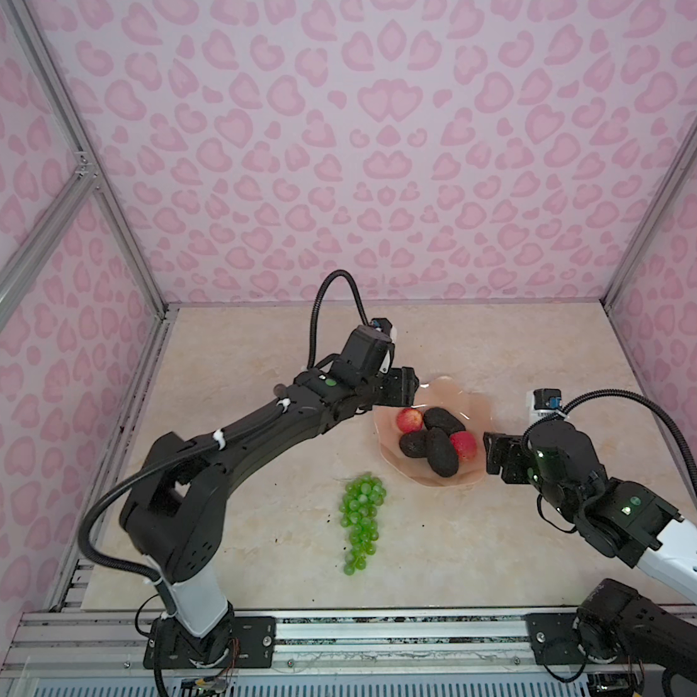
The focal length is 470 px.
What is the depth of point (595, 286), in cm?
124.2
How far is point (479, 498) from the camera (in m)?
0.902
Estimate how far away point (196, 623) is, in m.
0.607
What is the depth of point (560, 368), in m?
1.099
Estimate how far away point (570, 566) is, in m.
0.824
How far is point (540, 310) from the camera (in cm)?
122.0
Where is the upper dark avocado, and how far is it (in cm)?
(413, 444), 91.6 cm
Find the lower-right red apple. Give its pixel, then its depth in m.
(466, 446), 0.900 m
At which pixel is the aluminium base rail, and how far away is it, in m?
(504, 641), 0.758 m
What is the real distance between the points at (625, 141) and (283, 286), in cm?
82.6
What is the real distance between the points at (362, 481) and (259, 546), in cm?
21.9
